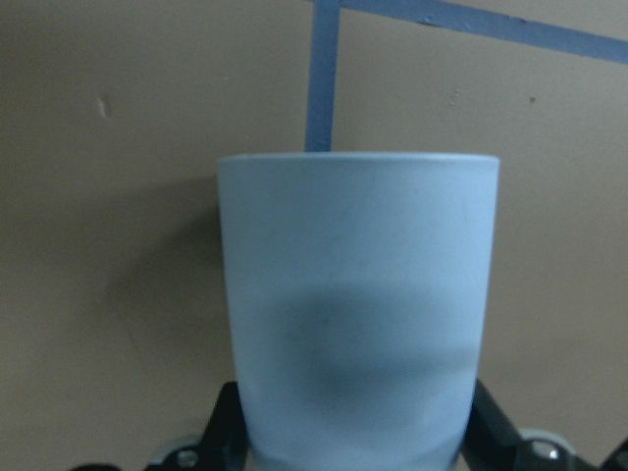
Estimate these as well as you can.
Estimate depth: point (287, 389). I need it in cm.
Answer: approx. 11 centimeters
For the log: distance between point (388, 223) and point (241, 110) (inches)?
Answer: approx. 4 inches
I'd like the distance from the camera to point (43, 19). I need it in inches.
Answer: approx. 6 inches
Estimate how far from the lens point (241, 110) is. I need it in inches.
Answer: approx. 6 inches
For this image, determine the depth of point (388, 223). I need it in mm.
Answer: approx. 93 millimeters
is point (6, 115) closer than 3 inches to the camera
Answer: no
